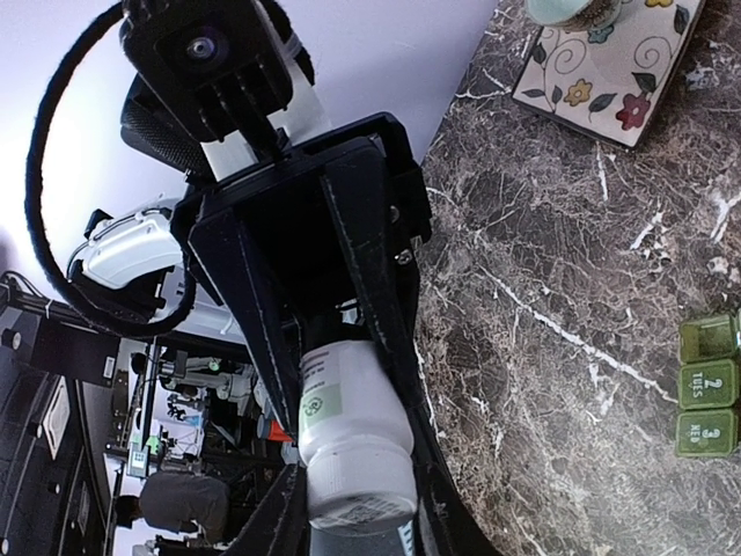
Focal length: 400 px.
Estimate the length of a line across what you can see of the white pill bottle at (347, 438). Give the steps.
Physical size ≈ 2.8 cm
Edges: (298, 442), (413, 433)
Size in the image = √((413 - 298)² + (442 - 433)²) = 115 px
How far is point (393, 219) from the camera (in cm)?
12.2
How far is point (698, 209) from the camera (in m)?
0.213
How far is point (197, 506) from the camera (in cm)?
230.5
